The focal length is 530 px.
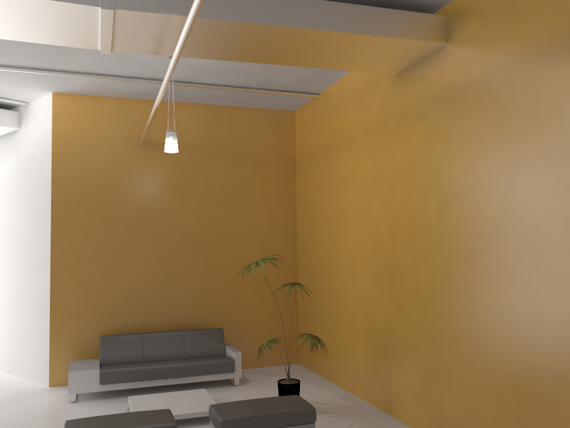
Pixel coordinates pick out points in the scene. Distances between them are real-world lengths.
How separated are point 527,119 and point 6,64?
6.32 m

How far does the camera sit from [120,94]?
8.35 m

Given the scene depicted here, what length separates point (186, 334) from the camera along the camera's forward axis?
27.1ft

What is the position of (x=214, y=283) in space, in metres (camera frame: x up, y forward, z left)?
(-1.17, 8.83, 1.18)

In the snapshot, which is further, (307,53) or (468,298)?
(307,53)

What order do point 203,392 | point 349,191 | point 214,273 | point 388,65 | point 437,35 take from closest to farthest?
1. point 437,35
2. point 388,65
3. point 203,392
4. point 349,191
5. point 214,273

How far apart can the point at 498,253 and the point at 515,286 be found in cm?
34

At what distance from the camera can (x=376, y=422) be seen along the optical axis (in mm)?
6115

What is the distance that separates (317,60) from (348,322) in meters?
3.68

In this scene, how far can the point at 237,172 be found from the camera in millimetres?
9092

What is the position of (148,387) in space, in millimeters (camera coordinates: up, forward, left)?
(-2576, 7809, 2028)

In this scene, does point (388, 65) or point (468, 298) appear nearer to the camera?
point (468, 298)

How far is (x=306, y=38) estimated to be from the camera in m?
5.09

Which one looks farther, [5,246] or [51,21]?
[5,246]

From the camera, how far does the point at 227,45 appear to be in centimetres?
519

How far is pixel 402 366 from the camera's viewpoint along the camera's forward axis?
6135 mm

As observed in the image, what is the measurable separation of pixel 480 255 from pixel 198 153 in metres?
5.35

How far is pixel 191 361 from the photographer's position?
25.1ft

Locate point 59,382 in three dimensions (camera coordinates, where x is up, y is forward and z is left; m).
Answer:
(-2.55, 7.94, 3.41)

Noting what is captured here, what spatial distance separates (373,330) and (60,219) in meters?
4.98

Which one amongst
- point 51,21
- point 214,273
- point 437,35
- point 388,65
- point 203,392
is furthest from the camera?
point 214,273

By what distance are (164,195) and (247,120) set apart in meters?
1.97

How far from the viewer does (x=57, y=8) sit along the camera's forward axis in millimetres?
4284
